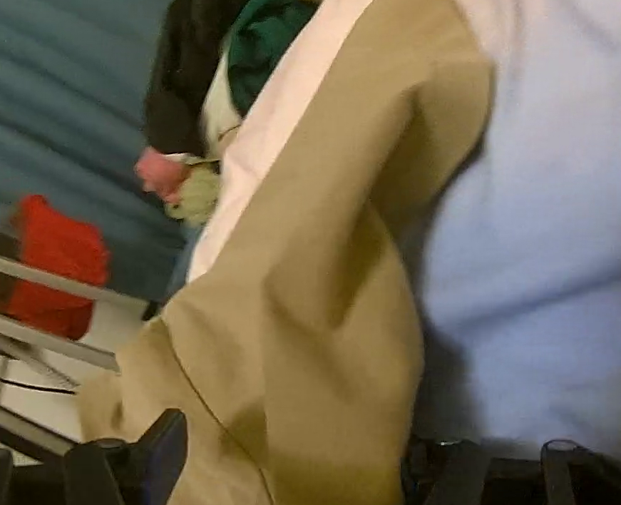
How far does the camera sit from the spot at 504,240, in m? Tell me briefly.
Close to 0.120 metres.
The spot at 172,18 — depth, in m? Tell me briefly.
About 0.847 metres.
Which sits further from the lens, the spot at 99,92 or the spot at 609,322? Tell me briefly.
Looks like the spot at 99,92.
